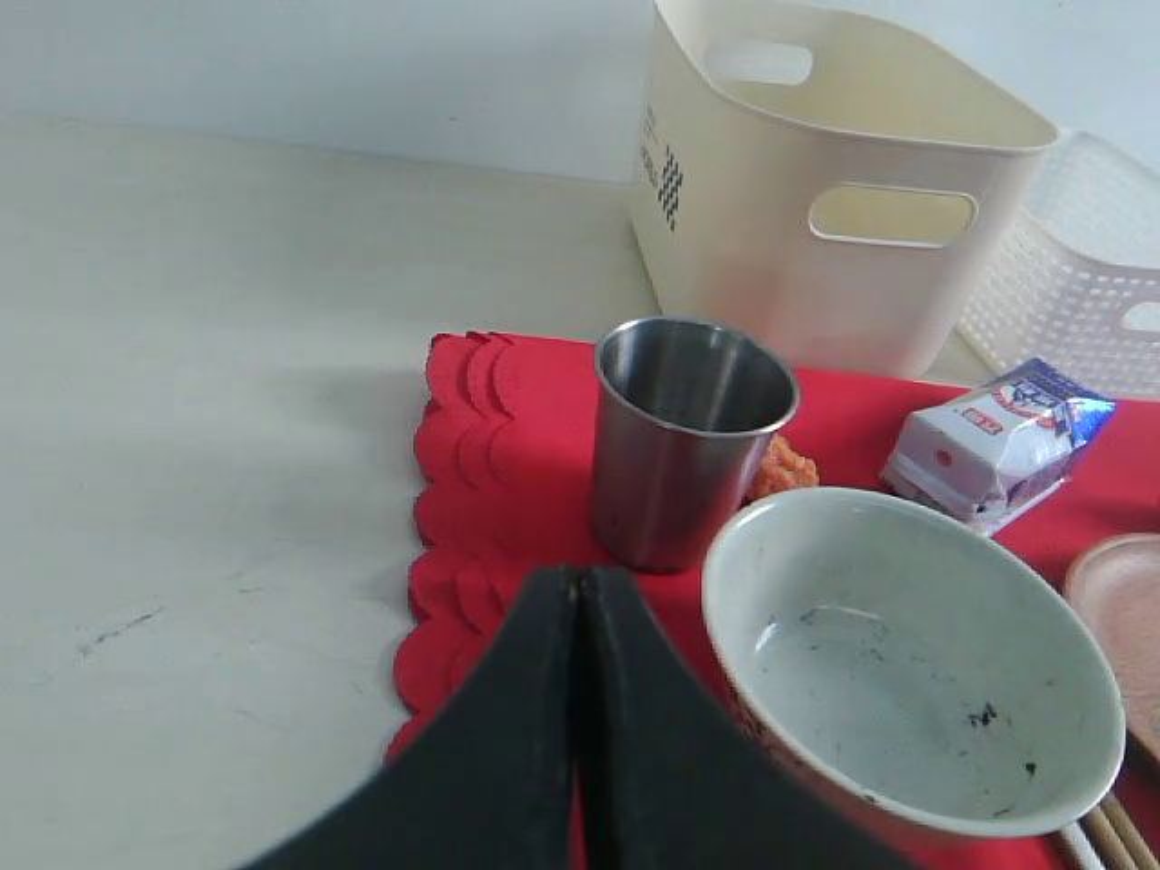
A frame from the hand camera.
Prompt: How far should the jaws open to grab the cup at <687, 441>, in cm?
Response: 6.0 cm

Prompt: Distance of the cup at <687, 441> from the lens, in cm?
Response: 29.6 cm

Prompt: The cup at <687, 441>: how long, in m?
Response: 0.095 m

